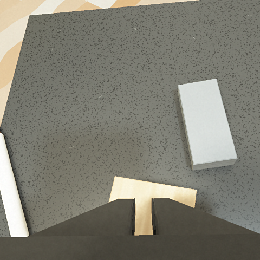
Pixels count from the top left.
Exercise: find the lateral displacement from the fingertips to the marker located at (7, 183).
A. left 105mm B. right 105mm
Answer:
A
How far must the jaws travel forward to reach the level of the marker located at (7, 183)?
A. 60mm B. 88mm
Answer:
B
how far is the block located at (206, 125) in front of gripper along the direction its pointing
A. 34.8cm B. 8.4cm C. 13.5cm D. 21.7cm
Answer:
B
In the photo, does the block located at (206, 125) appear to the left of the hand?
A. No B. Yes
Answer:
A
